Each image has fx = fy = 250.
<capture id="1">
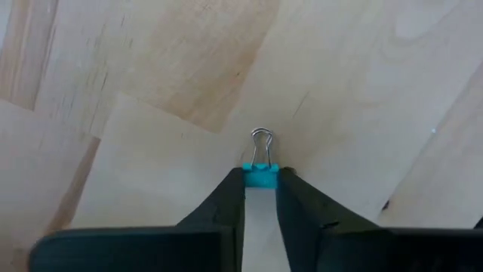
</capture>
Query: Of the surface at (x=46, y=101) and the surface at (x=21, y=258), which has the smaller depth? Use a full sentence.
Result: Of the two, the surface at (x=46, y=101) and the surface at (x=21, y=258), the one nearest the camera is the surface at (x=46, y=101).
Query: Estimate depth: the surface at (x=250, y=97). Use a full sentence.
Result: The surface at (x=250, y=97) appears at a camera distance of 93 millimeters.
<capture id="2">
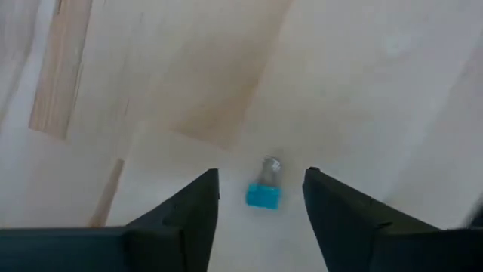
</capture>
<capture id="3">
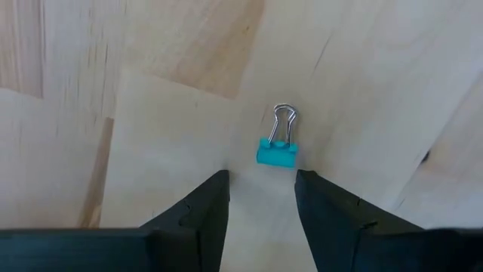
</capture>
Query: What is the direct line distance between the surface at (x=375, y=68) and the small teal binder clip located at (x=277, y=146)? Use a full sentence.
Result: The straight-line distance between the surface at (x=375, y=68) and the small teal binder clip located at (x=277, y=146) is 47 millimeters.
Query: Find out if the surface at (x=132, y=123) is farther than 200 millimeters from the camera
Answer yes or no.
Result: no
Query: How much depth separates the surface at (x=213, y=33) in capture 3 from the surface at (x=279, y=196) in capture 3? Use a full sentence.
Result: Taking the surface at (x=213, y=33) in capture 3 as the reference, the surface at (x=279, y=196) in capture 3 is farther away by 27 millimeters.
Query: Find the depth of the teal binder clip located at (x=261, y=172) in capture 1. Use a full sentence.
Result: In camera coordinates, the teal binder clip located at (x=261, y=172) in capture 1 has a depth of 97 millimeters.
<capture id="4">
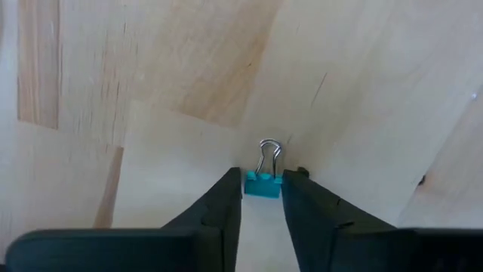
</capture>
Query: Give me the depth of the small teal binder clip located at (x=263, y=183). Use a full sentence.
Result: In this image, the depth of the small teal binder clip located at (x=263, y=183) is roughly 101 millimeters.
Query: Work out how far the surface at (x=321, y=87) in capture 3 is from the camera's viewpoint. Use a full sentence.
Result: The surface at (x=321, y=87) in capture 3 has a depth from the camera of 93 millimeters.
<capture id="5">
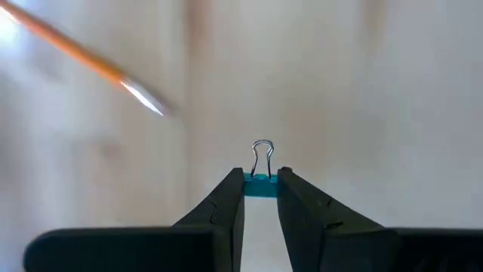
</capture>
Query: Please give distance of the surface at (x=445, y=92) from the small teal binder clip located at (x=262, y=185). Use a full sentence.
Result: From the surface at (x=445, y=92) to the small teal binder clip located at (x=262, y=185) it is 109 millimeters.
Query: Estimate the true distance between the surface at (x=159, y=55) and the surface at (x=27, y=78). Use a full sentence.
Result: The 3D distance between the surface at (x=159, y=55) and the surface at (x=27, y=78) comes to 96 millimeters.
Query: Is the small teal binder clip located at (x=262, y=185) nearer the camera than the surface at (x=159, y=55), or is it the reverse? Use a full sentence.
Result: Of the small teal binder clip located at (x=262, y=185) and the surface at (x=159, y=55), the lower depth value goes to the small teal binder clip located at (x=262, y=185).
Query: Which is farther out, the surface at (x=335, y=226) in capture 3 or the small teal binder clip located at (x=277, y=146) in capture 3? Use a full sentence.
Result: In terms of distance to the camera, between the surface at (x=335, y=226) in capture 3 and the small teal binder clip located at (x=277, y=146) in capture 3 the larger belongs to the small teal binder clip located at (x=277, y=146) in capture 3.
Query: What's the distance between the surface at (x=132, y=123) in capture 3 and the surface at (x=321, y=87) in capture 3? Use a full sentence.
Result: The estimated distance from the surface at (x=321, y=87) in capture 3 to the surface at (x=132, y=123) in capture 3 is 76 millimeters.
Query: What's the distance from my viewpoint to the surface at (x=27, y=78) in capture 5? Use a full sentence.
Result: The depth of the surface at (x=27, y=78) in capture 5 is 161 millimeters.
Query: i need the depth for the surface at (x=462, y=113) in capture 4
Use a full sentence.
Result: The distance from the camera to the surface at (x=462, y=113) in capture 4 comes out to 99 millimeters.
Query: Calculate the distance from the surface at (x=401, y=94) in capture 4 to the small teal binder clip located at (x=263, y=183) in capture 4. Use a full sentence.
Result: A string stretched from the surface at (x=401, y=94) in capture 4 to the small teal binder clip located at (x=263, y=183) in capture 4 would measure 65 millimeters.
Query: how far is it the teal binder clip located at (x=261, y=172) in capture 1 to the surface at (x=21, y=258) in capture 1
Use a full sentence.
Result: The Euclidean distance from the teal binder clip located at (x=261, y=172) in capture 1 to the surface at (x=21, y=258) in capture 1 measures 117 millimeters.
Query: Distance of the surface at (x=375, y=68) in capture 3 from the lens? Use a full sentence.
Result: The distance between the lens and the surface at (x=375, y=68) in capture 3 is 91 millimeters.
